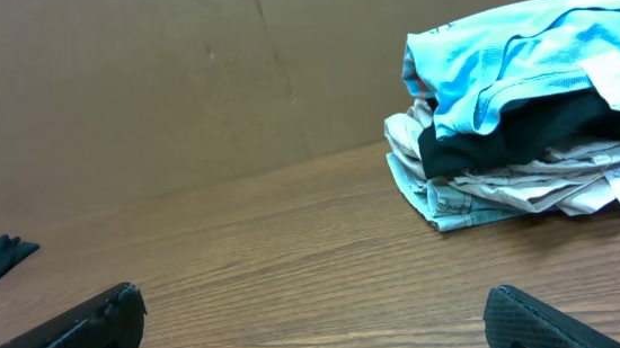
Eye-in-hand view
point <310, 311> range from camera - 34cm.
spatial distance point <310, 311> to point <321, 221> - 14cm.
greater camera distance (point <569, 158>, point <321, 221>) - Point <321, 221>.
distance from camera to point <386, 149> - 59cm.
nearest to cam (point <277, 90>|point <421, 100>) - Point <421, 100>.
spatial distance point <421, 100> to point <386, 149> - 14cm.
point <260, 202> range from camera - 57cm.
